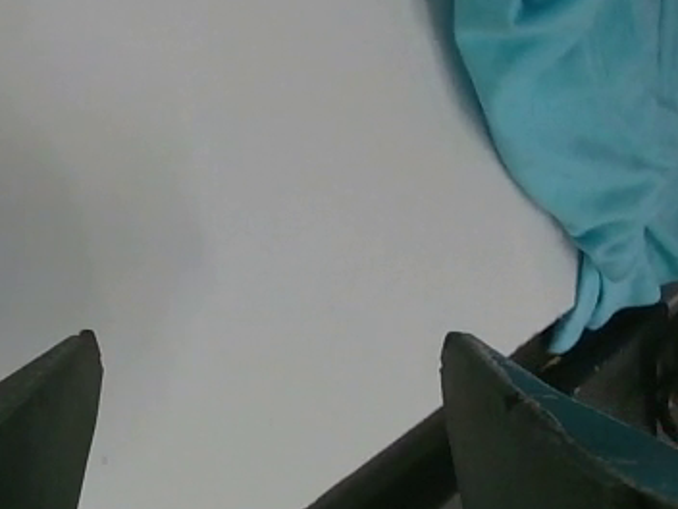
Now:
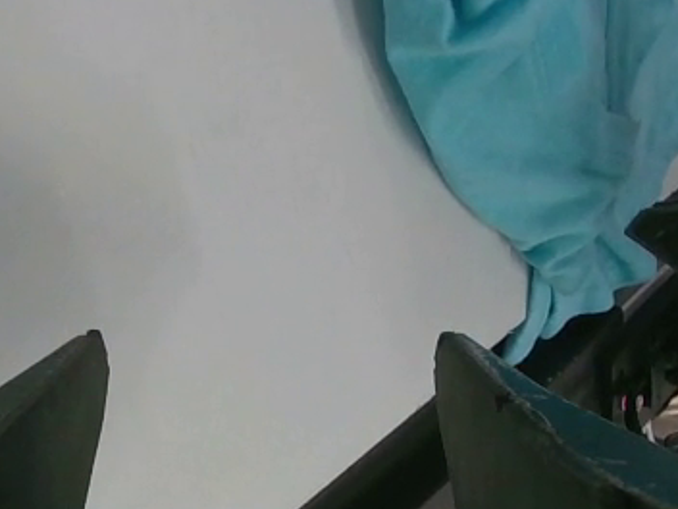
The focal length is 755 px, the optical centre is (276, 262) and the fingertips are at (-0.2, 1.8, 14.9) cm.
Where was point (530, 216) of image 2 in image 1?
[583, 202]
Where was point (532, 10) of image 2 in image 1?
out of view
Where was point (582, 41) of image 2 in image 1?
[637, 34]
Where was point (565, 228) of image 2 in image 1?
[616, 215]
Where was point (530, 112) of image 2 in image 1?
[587, 99]
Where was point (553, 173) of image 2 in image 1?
[606, 161]
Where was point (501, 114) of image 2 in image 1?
[560, 99]
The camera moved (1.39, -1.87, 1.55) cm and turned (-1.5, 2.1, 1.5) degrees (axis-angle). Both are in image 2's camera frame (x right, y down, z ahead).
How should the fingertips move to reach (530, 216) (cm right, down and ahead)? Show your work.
Match in image 1: (583, 202)
Lens distortion: small
With the camera's turn undone = (583, 202) rotated by (1.5, -2.1, -1.5) degrees = (550, 175)
Disparity in y = 175 − 216 = -41 px
Pixels from centre = 175 − 262 = -87 px
Depth = (focal length × move down − pixels from centre × move ahead) ÷ disparity = (755 × (-1.87) − (-87) × 1.55) ÷ (-41) = (-1411.85 − (-134.85)) ÷ (-41) = -1277 ÷ (-41) = 31.1 cm
Right of the camera = (x − centre x) × depth ÷ focal length = (530 − 276) × 31.1 ÷ 755 = 10.5 cm
Down from the camera = (y − centre y) × depth ÷ focal length = (216 − 262) × 31.1 ÷ 755 = -1.9 cm
From the fingertips = (right, down, depth) − fingertips = (10.5, -1.9, 31.1) − (-0.2, 1.8, 14.9) = (10.7, -3.7, 16.2) cm
Is that point where the fingertips would close? no
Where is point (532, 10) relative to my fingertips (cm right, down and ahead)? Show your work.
Match in image 1: out of view, so can't triangulate
Estimated depth ≈ 23.4 cm
Right of the camera = (x − centre x) × depth ÷ focal length = (532 − 276) × 23.4 ÷ 755 = 7.9 cm
Down from the camera = (y − centre y) × depth ÷ focal length = (10 − 262) × 23.4 ÷ 755 = -7.8 cm
From the fingertips = (right, down, depth) − fingertips = (7.9, -7.8, 23.4) − (-0.2, 1.8, 14.9) = (8.1, -9.6, 8.5) cm
Is that point where the fingertips would close? no
